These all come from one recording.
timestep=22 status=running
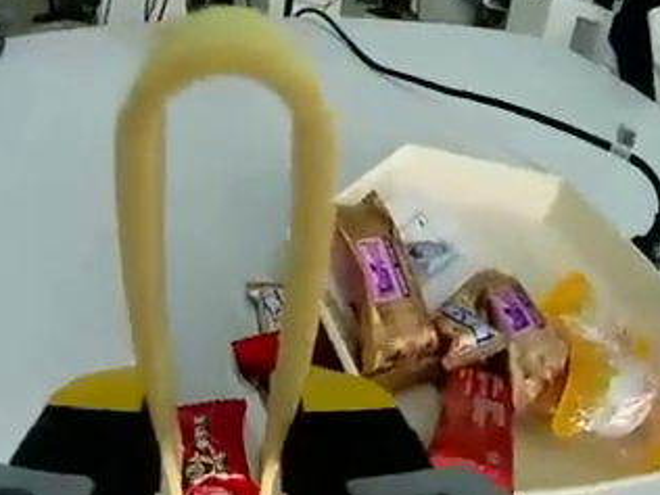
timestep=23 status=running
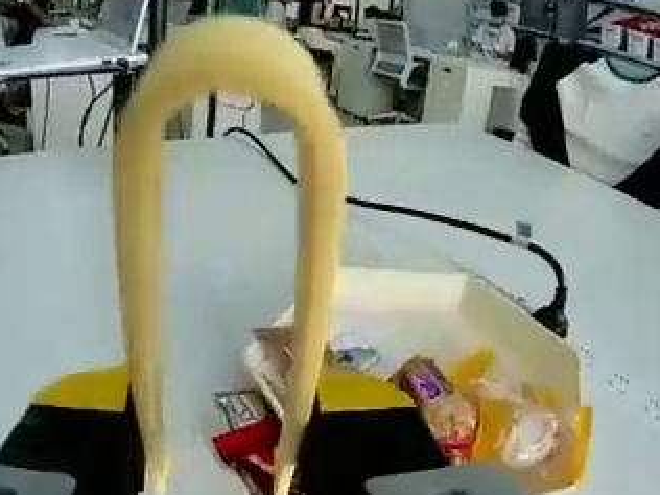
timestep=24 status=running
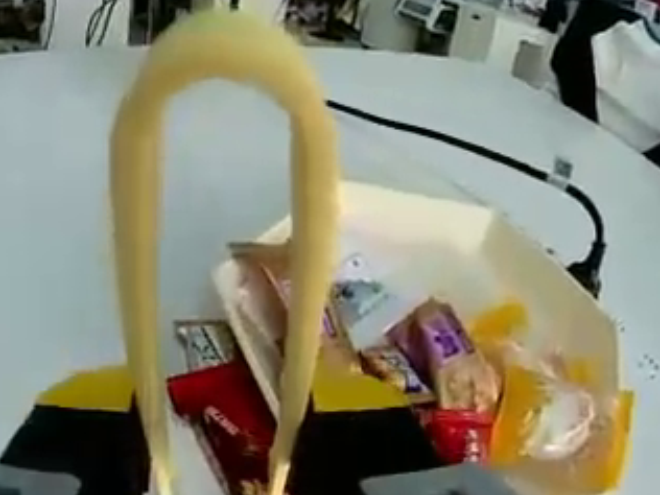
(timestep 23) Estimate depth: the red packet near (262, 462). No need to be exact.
Roughly 19 centimetres from the viewpoint.

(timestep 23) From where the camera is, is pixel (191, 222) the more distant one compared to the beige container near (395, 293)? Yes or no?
yes

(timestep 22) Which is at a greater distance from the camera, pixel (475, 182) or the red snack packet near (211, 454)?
Looks like pixel (475, 182).

